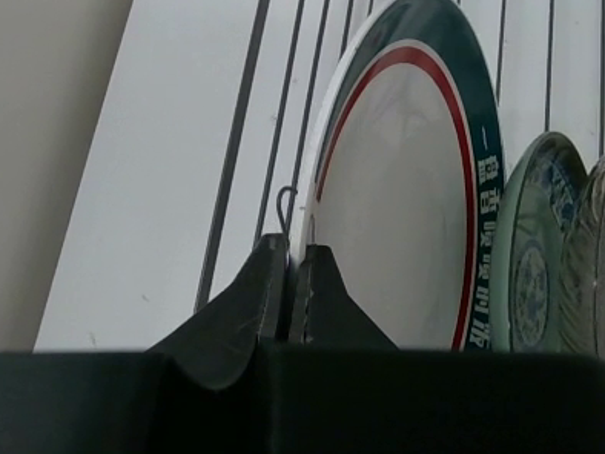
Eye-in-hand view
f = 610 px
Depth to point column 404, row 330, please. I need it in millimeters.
206

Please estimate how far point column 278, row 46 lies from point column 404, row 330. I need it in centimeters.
30.4

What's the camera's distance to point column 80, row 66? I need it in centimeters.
49.6

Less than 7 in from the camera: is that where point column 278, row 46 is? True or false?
False

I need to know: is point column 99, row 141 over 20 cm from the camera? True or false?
True

